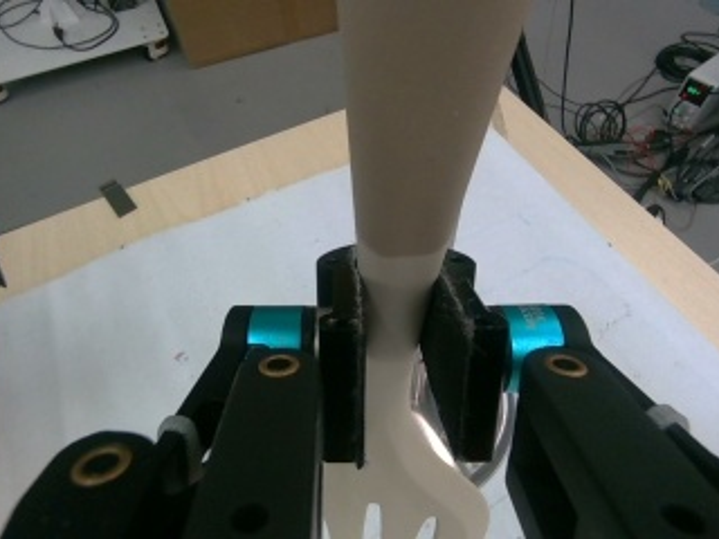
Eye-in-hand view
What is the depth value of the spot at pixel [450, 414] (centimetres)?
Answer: 8.5 centimetres
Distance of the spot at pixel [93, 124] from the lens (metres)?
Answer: 1.549 metres
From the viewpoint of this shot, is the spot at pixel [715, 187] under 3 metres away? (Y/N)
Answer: Y
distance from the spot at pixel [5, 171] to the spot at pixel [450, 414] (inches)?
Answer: 69.8 inches
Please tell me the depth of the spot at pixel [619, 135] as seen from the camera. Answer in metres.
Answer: 1.467 metres
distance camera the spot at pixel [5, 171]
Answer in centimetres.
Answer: 144.1 centimetres
